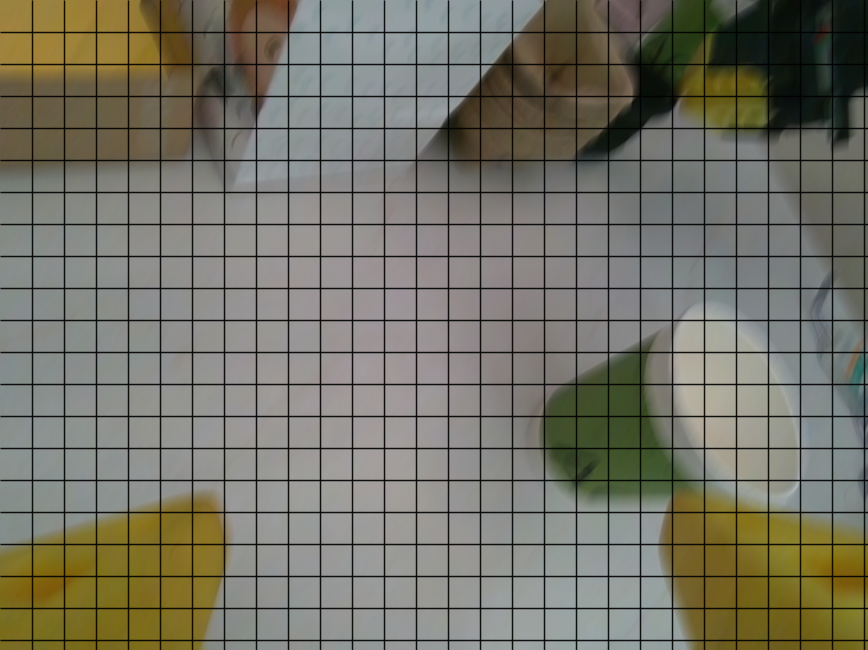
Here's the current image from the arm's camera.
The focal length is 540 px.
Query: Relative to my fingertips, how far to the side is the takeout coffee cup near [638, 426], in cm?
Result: 8.5 cm right
